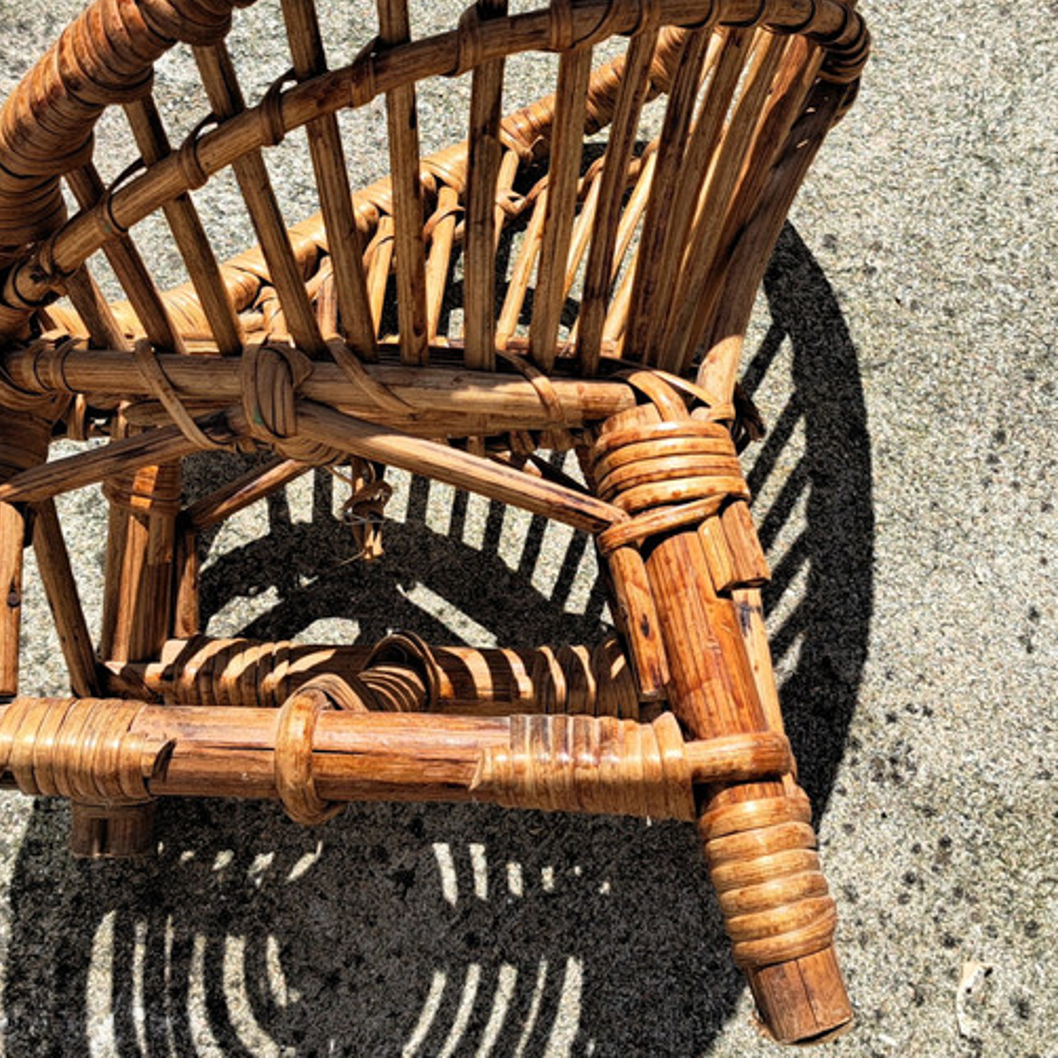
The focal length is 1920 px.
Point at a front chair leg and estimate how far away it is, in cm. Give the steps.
Pixel: (726, 700)
Edge pixels: (650, 390), (808, 1042)
Apparent size = √((808 - 650)² + (1042 - 390)²) = 671 px
Actual size ≈ 13.4 cm
Depth = focal length · actual size / apparent size = 1920 · 13.4 / 671 = 38.3 cm
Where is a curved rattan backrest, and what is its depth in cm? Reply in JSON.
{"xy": [686, 43], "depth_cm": 37.8}
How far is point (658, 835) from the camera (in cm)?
51.9
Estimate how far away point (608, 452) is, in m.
0.409
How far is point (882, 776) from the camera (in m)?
0.521
